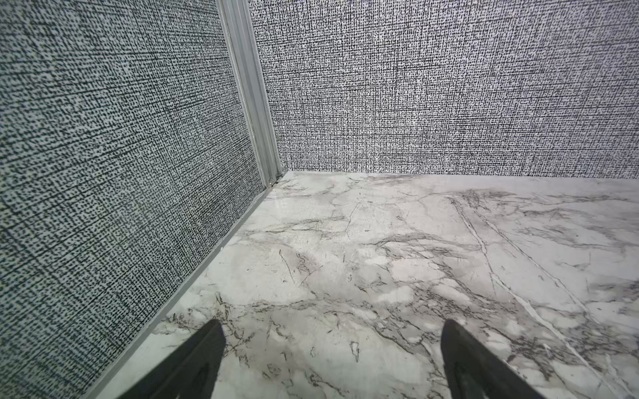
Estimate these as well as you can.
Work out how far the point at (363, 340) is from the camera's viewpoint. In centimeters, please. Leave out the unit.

20.5

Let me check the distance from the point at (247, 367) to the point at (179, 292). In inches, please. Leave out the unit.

7.8

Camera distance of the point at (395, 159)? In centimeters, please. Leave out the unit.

48.9

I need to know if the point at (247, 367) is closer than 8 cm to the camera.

no

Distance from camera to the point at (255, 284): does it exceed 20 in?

no

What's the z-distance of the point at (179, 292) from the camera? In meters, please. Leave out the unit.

0.327

